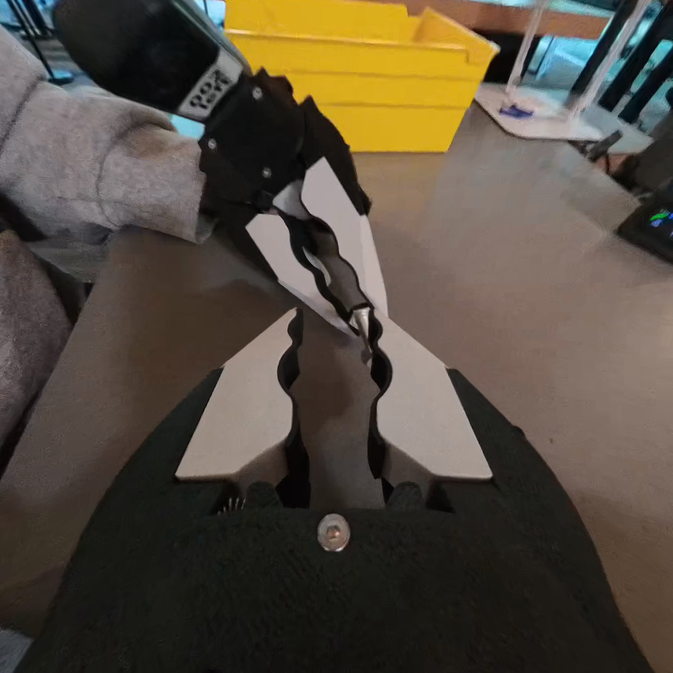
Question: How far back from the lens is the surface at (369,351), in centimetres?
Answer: 15.7

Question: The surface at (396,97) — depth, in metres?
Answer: 0.314

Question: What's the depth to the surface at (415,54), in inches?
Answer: 11.2

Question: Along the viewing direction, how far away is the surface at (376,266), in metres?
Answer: 0.173

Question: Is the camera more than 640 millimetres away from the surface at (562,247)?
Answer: No

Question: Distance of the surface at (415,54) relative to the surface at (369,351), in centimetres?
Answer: 32.4

